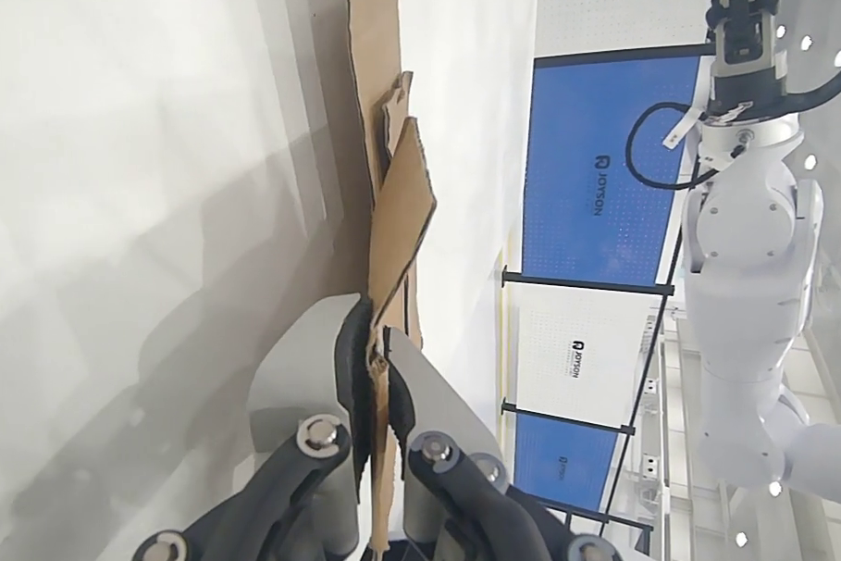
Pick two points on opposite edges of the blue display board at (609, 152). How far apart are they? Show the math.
True size: about 135.3 cm
Endpoints: (599, 281), (617, 59)
Apparent size = sqrt((617 - 599)^2 + (281 - 59)^2) = 223 px
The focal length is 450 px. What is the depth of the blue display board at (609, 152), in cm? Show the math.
Depth = focal length * true size / apparent size = 450 * 135.3 / 223 = 273.0 cm
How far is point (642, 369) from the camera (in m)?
3.201
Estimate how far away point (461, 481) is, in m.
0.084
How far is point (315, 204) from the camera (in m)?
0.154
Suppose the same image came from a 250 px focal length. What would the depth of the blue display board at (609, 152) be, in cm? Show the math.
Depth = focal length * true size / apparent size = 250 * 135.3 / 223 = 151.7 cm
